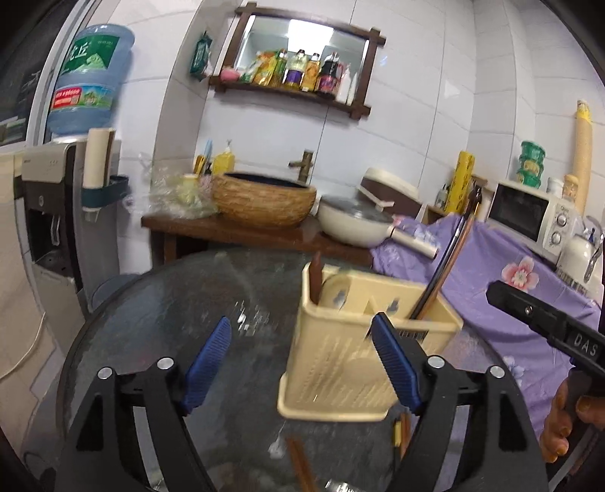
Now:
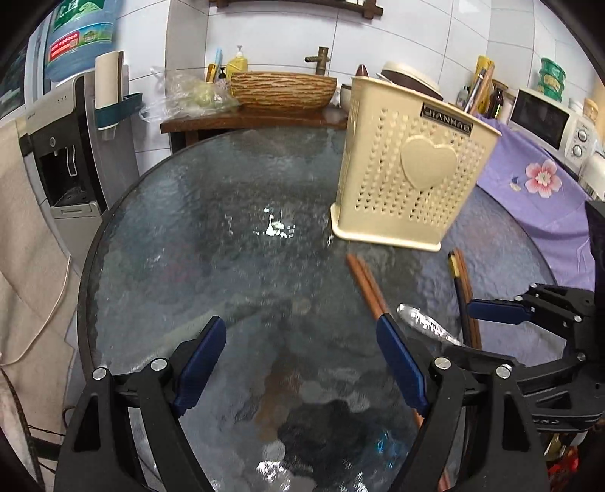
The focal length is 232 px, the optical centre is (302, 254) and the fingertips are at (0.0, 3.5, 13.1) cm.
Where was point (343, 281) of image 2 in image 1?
[281, 456]
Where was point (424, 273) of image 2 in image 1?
[363, 445]
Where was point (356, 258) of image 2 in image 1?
[295, 441]
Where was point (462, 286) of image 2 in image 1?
[399, 455]
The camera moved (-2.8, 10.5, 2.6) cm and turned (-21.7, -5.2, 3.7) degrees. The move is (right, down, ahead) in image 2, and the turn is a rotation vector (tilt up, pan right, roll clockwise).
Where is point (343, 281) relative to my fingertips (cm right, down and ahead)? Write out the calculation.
Same point in image 1: (281, 456)
Lens distortion: too large to triangulate
Depth ≈ 19.9 cm
Right of the camera = (x − centre x) × depth / focal length = (343 − 302) × 19.9 / 232 = 3.5 cm
Down from the camera = (y − centre y) × depth / focal length = (281 − 254) × 19.9 / 232 = 2.3 cm
Offset = (right, down, depth) − fingertips = (3.5, 2.3, 19.9) − (0.0, 3.5, 13.1) = (3.5, -1.2, 6.8) cm
Between the fingers? no
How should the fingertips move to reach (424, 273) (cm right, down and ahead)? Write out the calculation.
Same point in image 1: (363, 445)
Lens distortion: too large to triangulate
Depth ≈ 21.7 cm
Right of the camera ≈ 12.7 cm
Down from the camera ≈ 1.9 cm
Offset = (right, down, depth) − fingertips = (12.7, 1.9, 21.7) − (0.0, 3.5, 13.1) = (12.7, -1.6, 8.6) cm
Between the fingers? no
